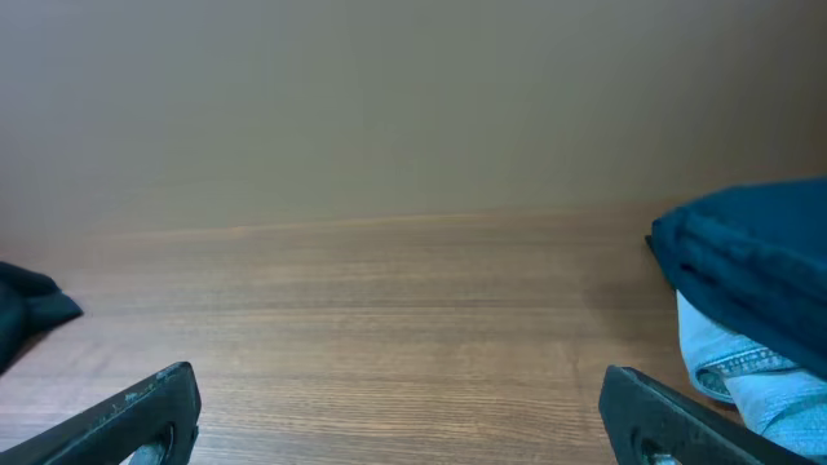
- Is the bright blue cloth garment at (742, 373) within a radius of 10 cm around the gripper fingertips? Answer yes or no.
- No
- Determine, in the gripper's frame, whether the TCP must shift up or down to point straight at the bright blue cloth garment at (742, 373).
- Down
